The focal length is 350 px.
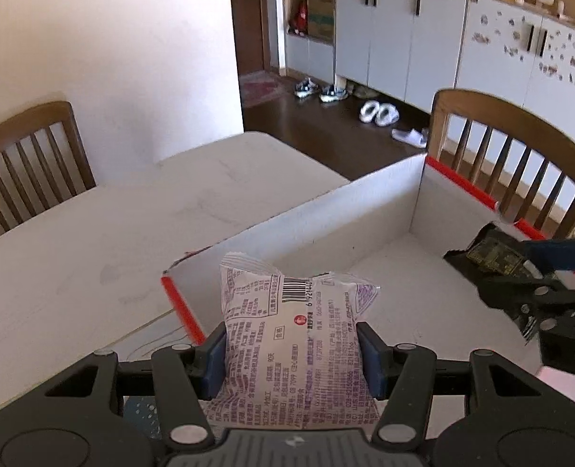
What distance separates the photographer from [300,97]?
2534 mm

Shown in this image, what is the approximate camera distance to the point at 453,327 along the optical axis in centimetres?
30.9

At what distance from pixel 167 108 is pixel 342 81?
67.32 inches

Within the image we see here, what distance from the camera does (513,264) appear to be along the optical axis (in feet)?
0.54

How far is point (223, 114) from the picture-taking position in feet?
4.19

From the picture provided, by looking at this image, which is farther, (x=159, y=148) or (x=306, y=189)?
(x=159, y=148)

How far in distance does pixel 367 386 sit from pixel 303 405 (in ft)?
0.08

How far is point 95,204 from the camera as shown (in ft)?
1.55

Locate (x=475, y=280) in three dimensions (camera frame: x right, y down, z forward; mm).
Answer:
(104, 25, 177)

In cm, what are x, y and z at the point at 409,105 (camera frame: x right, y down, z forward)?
(82.4, -87.1, 220.9)

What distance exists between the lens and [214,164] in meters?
0.53

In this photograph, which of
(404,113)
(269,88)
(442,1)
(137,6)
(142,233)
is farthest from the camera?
(269,88)

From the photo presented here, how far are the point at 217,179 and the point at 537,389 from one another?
47.9 cm

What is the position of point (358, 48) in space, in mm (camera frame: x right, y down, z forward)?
(468, -1240, 2121)

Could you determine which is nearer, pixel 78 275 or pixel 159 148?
pixel 78 275

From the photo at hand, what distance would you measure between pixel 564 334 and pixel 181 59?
1.23 meters

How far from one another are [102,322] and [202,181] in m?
0.25

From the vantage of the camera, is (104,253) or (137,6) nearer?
(104,253)

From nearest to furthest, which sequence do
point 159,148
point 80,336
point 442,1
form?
point 80,336
point 159,148
point 442,1

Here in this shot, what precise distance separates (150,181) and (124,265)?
168 millimetres

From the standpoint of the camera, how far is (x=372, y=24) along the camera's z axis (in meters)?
1.92

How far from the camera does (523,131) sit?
64.3 cm

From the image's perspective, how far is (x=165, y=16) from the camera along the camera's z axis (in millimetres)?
924
